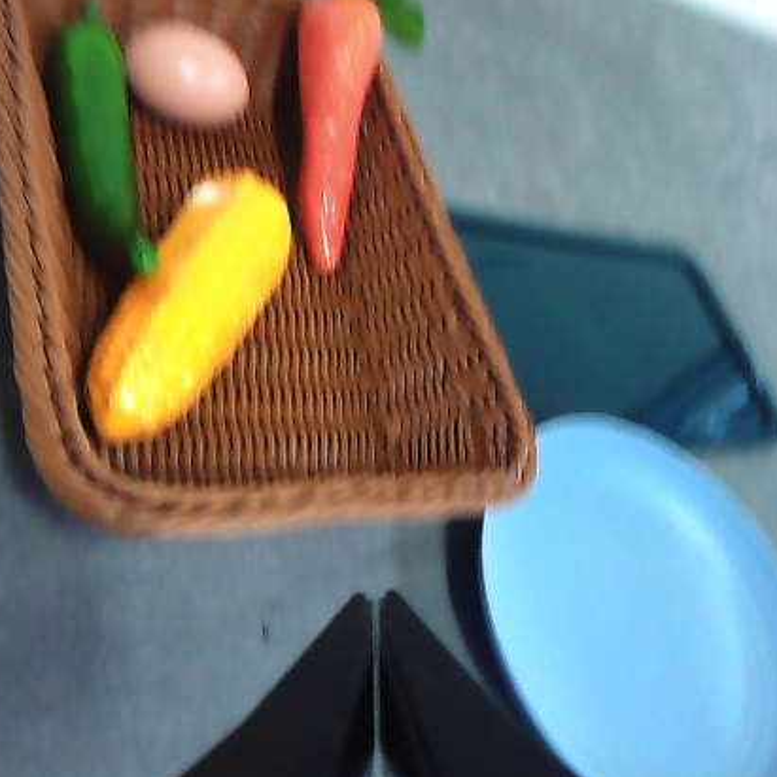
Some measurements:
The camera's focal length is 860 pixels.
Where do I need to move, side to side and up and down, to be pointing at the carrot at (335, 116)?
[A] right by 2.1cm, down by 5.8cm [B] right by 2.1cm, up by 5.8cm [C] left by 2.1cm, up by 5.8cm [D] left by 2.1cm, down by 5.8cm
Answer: C
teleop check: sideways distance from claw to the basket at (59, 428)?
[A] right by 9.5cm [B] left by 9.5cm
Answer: B
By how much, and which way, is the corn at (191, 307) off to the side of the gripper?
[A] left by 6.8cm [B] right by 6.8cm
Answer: A
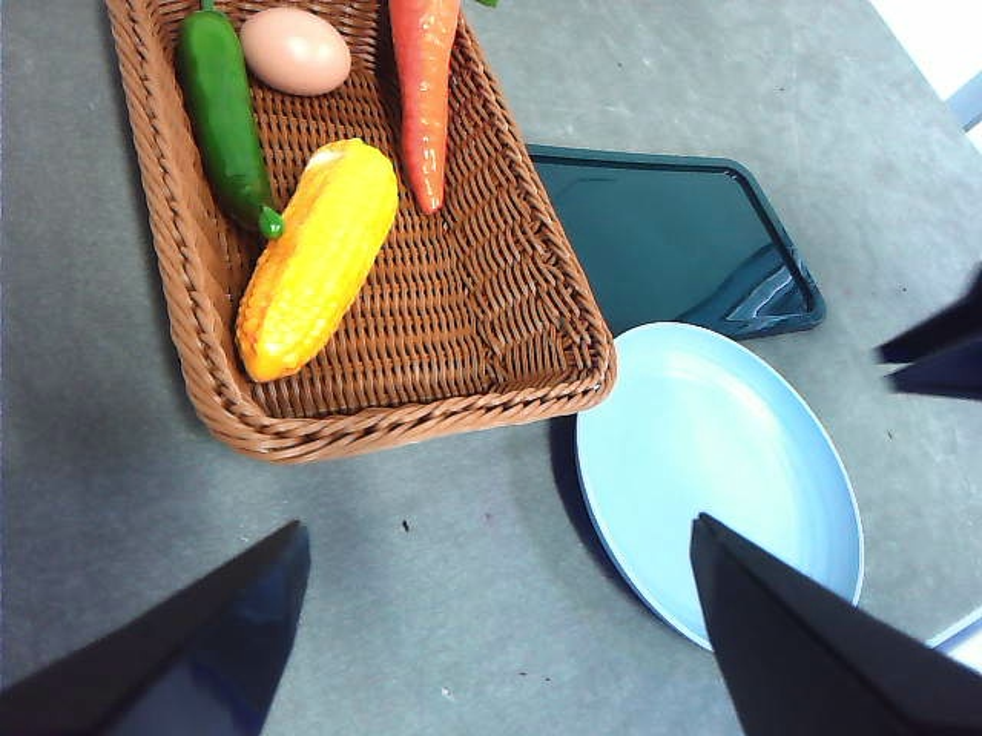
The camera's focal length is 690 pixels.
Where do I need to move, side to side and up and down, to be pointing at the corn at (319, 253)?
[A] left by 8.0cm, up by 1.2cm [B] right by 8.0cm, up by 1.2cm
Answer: A
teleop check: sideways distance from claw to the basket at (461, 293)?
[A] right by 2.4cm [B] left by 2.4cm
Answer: B
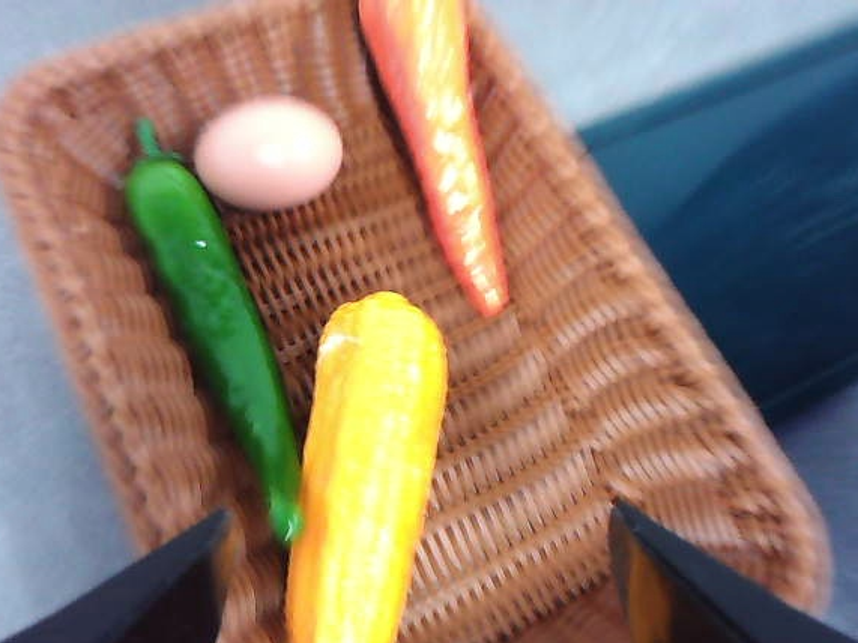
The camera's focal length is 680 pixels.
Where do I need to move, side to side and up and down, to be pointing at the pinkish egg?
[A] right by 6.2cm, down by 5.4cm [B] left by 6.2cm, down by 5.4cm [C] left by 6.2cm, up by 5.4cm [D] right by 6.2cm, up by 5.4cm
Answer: C
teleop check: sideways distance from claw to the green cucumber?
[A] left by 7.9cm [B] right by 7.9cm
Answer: A
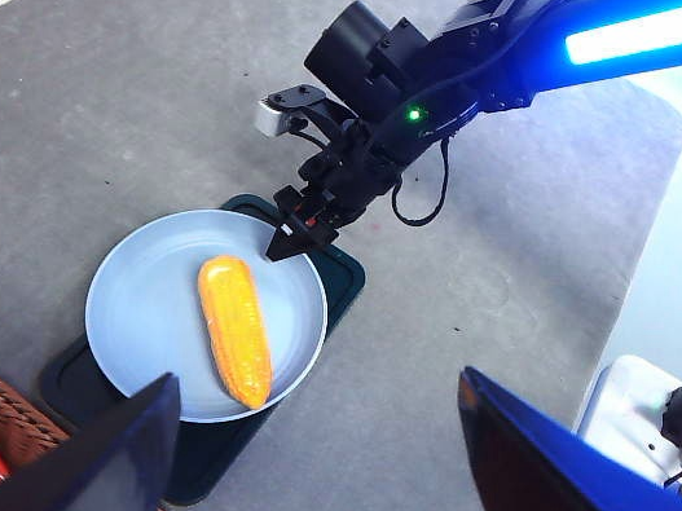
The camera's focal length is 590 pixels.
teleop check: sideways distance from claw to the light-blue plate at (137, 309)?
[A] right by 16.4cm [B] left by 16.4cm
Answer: B
